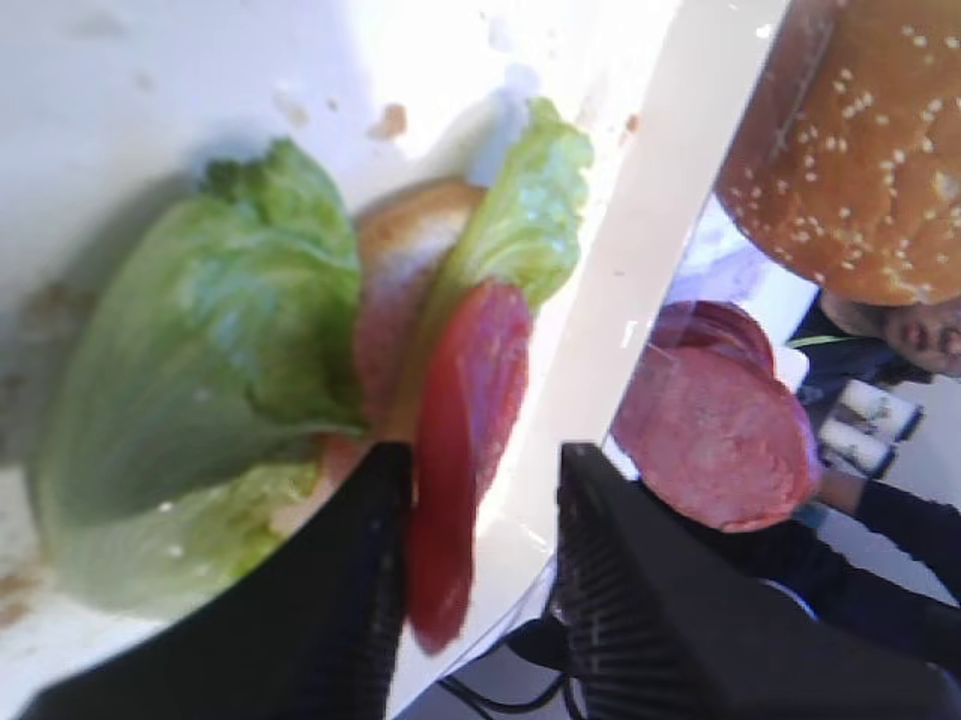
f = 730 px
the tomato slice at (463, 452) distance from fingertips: 0.014m
